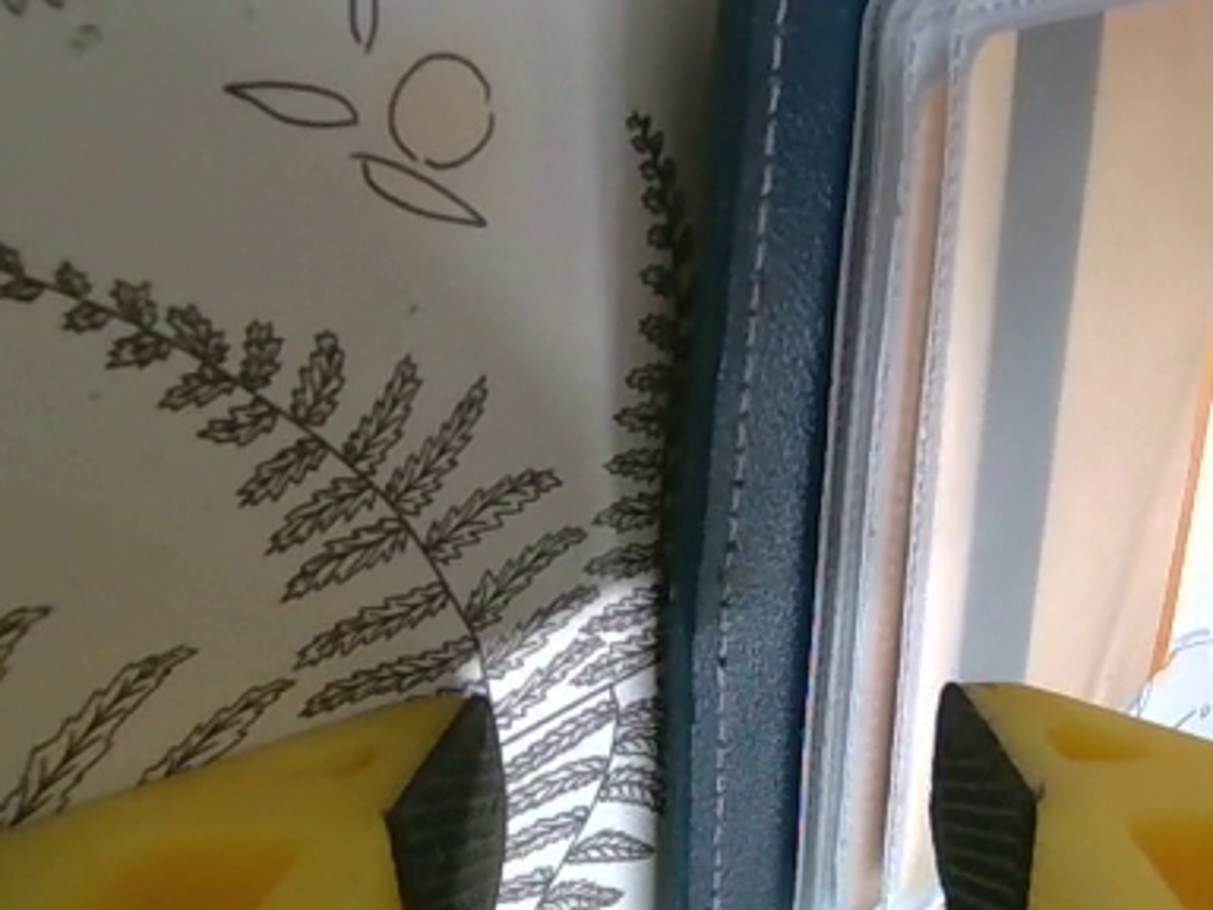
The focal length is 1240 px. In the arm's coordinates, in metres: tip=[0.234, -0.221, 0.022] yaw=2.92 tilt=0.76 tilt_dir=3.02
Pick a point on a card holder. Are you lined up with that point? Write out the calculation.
Card holder: at (756, 478)
Where the gripper would land, going straight down: (608, 666)
Gap right in the picture ≈ 0.008 m
Gap up in the picture ≈ 0.018 m
Picture right, in the arm's axes = (cos(yaw), sin(yaw)) = (cos(2.92), sin(2.92)) = (-0.976, 0.220)
Picture up, in the arm's axes = (-sin(yaw), cos(yaw)) = (-0.220, -0.976)
Move = gap right × picture right + gap up × picture up = 0.008 × (-0.976, 0.220) + 0.018 × (-0.220, -0.976) = (-0.012, -0.016) m
Target = tip + move = (0.234, -0.221) + (-0.012, -0.016) = (0.222, -0.237) m
Distance to move = √((-0.012)² + (-0.016)²) = 0.02000 m
Lined up (within 0.02 m)? 0.02000 ≥ 0.02, so no
